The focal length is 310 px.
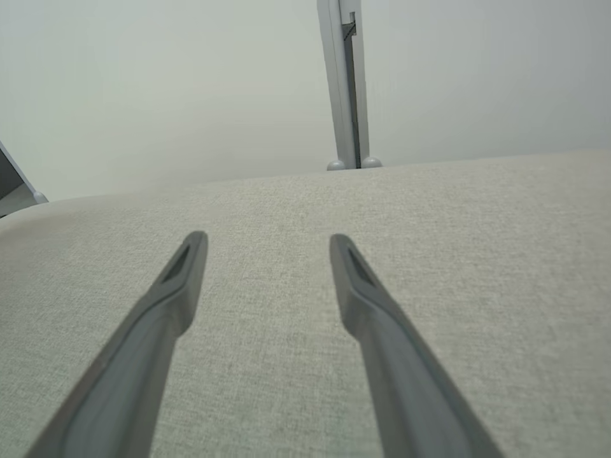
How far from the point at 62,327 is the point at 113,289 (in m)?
0.04

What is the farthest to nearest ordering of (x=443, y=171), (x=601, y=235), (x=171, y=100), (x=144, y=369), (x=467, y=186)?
(x=171, y=100)
(x=443, y=171)
(x=467, y=186)
(x=601, y=235)
(x=144, y=369)

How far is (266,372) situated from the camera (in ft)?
0.56

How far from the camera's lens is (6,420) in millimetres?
169

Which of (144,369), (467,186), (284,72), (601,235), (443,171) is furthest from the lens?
(284,72)

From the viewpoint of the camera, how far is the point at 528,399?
14.4 centimetres

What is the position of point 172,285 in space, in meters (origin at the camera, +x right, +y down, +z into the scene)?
(-0.035, 0.015, 0.079)

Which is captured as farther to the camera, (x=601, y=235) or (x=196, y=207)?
(x=196, y=207)

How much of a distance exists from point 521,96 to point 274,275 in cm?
54.7

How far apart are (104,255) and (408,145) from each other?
1.811ft

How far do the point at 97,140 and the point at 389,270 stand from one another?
844mm

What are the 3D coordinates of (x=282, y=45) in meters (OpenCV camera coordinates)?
(-0.042, -0.331, 0.553)

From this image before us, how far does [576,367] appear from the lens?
0.496ft

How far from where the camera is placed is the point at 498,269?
0.20m

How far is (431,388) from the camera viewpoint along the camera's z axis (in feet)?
0.21

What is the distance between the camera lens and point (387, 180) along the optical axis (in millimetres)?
331

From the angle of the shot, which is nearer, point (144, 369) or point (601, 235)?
point (144, 369)

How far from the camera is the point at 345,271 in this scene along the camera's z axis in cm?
9.2

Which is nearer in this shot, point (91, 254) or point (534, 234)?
point (534, 234)

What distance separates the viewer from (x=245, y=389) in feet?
0.54

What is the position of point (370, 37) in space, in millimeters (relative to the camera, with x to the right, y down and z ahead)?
(108, -319, 523)

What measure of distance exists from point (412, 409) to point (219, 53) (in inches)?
26.13

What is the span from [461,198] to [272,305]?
0.608ft
